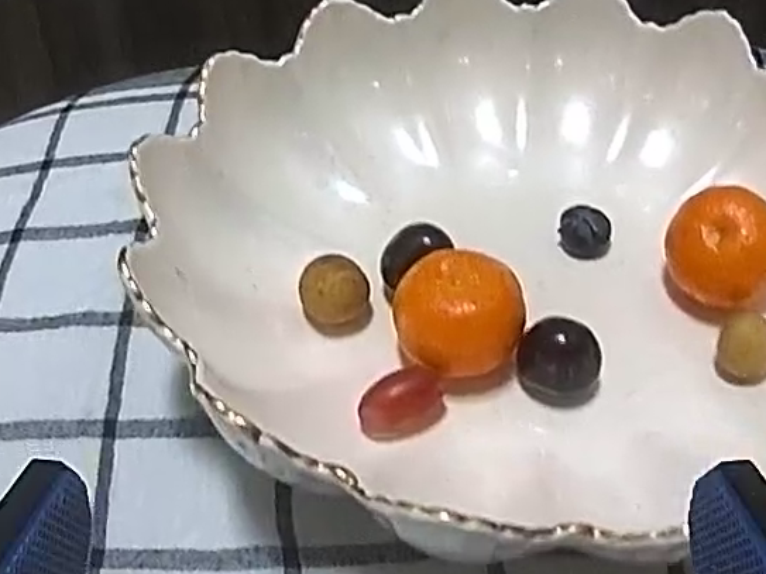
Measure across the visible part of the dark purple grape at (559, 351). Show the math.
True size ≈ 3.0 cm
Endpoints: (559, 316), (559, 405)
Size in the image = 405 − 316 = 89 px
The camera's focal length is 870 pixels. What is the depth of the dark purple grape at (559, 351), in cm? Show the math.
Depth = focal length × true size / size in the image = 870 × 3.0 / 89 = 29.3 cm
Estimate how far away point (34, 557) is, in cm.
9.1
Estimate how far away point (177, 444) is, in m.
0.283
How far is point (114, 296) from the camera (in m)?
0.334
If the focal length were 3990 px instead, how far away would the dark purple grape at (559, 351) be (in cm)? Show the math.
Depth = focal length × true size / size in the image = 3990 × 3.0 / 89 = 134.5 cm
